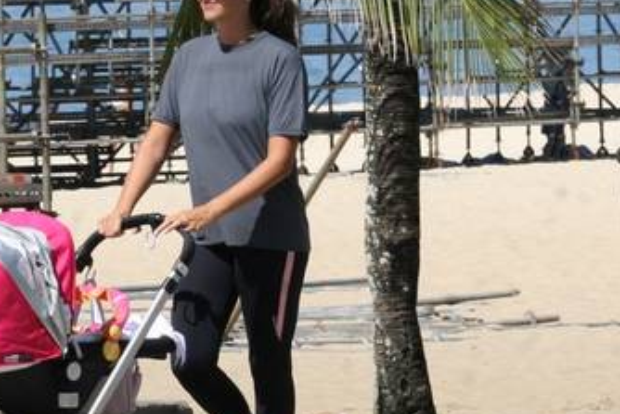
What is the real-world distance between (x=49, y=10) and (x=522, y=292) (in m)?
34.2

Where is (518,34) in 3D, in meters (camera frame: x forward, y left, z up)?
(18.34, -0.81, 0.67)

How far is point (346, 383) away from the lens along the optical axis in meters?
28.0

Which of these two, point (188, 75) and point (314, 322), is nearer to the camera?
point (188, 75)

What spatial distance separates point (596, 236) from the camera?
42.4 meters

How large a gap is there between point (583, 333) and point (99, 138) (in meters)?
29.6

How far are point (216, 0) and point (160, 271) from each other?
25.4 meters

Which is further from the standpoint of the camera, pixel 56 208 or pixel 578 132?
pixel 578 132

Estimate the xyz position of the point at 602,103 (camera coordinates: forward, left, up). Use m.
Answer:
(69.66, -4.29, 1.53)

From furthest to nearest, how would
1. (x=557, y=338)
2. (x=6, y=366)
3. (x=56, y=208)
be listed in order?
1. (x=56, y=208)
2. (x=557, y=338)
3. (x=6, y=366)

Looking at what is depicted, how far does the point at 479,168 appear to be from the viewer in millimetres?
57200

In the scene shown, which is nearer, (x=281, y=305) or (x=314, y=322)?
(x=281, y=305)

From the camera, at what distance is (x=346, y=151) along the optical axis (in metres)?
66.8

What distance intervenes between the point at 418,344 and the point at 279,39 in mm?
8656

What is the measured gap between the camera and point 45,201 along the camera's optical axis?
3105cm

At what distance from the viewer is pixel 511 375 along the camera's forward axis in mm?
28496

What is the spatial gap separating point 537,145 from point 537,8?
2026 inches

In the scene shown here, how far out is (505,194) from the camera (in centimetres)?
4922

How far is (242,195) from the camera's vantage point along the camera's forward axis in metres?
13.3

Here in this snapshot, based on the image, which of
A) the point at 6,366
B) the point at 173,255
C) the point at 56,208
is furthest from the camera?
the point at 56,208

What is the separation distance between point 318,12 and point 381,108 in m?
1.72

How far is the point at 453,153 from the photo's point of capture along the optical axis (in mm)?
66609

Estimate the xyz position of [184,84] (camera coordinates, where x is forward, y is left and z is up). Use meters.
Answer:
(14.03, 0.37, 0.36)
